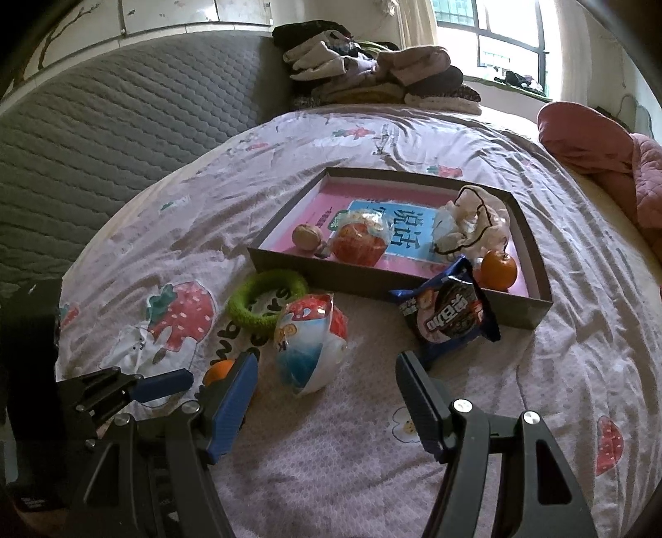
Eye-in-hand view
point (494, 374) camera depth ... 15.8 centimeters
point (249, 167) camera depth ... 49.9 centimeters
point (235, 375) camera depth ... 9.6 centimeters
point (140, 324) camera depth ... 23.8 centimeters
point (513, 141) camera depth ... 50.3 centimeters
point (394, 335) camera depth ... 19.6 centimeters
